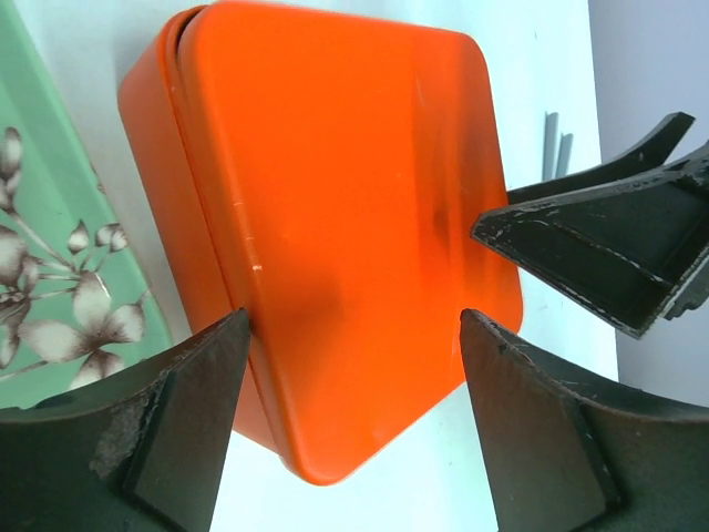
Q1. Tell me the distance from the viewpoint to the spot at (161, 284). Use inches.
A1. ~7.4 inches

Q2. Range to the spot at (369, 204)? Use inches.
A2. ~7.3 inches

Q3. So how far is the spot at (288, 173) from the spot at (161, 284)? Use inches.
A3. ~3.1 inches

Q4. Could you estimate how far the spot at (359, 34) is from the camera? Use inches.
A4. ~7.2 inches

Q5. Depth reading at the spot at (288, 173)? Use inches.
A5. ~6.2 inches

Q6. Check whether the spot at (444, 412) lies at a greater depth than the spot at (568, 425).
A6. yep

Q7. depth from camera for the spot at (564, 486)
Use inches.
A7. ~2.9 inches

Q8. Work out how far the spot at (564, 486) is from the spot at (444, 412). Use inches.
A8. ~10.4 inches

